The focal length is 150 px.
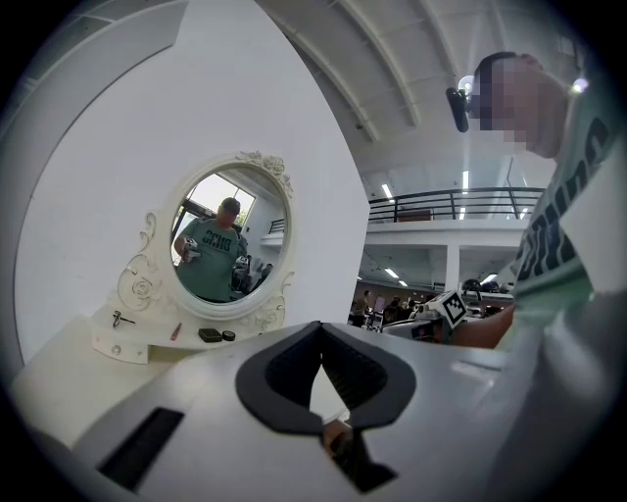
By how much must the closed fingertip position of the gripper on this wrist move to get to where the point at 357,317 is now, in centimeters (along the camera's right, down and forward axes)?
(132.0, 211.1, 435.8)

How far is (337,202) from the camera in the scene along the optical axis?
102.6 cm

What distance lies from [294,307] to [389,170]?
5.502 meters

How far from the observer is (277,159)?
0.603m

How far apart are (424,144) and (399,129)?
3.022 ft

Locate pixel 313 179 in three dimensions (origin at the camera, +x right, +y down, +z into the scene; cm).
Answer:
(-1.8, -41.9, 82.6)

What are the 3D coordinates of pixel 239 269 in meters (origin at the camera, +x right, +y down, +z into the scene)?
(-0.318, 0.077, 0.572)

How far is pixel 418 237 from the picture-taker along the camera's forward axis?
264.2cm

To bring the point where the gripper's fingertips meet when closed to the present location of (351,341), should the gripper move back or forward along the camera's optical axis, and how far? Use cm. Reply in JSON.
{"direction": "back", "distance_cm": 3.4}

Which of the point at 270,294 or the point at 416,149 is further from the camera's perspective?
the point at 416,149

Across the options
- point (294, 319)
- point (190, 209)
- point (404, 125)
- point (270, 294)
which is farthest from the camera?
point (404, 125)

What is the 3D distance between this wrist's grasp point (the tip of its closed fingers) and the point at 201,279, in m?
0.559

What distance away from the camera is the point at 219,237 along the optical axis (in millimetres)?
516

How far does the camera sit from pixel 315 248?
87.1 cm

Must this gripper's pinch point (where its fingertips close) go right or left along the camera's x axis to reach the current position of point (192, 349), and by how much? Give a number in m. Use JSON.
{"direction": "left", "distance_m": 0.368}

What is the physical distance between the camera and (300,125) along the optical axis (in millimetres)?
738

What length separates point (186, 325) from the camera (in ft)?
1.257

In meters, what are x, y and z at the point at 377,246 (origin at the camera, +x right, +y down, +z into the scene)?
(1.474, -0.095, 3.389)

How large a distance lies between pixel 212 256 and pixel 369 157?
5.648 m

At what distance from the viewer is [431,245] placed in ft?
8.044

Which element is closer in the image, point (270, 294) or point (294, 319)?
point (270, 294)

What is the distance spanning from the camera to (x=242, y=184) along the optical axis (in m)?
0.563

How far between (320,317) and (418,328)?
0.774 metres

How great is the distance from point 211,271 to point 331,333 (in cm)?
57.4

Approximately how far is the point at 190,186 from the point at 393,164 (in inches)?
220.94

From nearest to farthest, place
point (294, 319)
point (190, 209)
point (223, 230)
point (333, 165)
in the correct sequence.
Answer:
point (190, 209) → point (223, 230) → point (294, 319) → point (333, 165)

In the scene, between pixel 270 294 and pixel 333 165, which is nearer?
pixel 270 294
